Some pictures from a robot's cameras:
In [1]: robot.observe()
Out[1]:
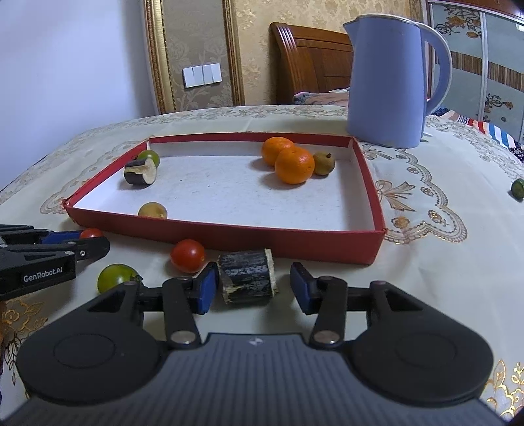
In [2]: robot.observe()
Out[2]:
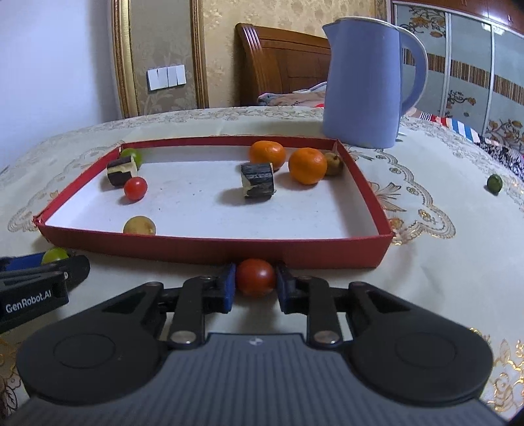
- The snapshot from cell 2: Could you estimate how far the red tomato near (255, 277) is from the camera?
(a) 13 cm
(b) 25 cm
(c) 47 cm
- a
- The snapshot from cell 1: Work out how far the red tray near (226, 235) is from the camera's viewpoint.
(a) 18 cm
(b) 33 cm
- a
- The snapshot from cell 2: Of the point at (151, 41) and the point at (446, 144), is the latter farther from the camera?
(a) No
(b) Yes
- a
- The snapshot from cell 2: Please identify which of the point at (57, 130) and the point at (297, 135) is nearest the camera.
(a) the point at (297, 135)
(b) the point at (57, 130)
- a
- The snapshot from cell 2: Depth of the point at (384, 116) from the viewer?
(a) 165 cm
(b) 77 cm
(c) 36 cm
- c
